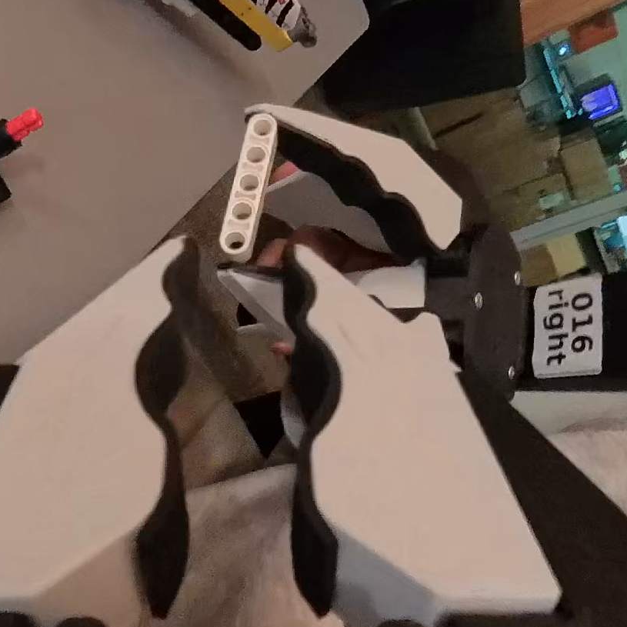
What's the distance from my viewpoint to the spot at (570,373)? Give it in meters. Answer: 0.251 m
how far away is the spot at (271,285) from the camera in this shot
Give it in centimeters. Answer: 15.8 cm
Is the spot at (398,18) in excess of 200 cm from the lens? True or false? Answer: true
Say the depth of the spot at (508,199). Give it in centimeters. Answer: 459.9 cm
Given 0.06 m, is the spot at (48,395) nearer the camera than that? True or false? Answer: false
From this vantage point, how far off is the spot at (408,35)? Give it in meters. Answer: 2.609 m
